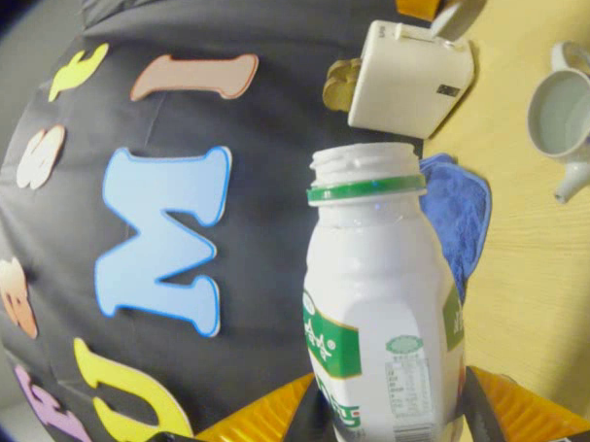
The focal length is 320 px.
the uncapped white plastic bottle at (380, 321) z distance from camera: 8cm
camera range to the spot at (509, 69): 26cm
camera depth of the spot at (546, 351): 16cm
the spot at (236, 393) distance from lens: 54cm
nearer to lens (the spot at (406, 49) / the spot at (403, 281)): the spot at (403, 281)
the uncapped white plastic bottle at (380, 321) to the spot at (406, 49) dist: 42cm
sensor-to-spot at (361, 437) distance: 9cm
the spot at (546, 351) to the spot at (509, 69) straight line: 35cm
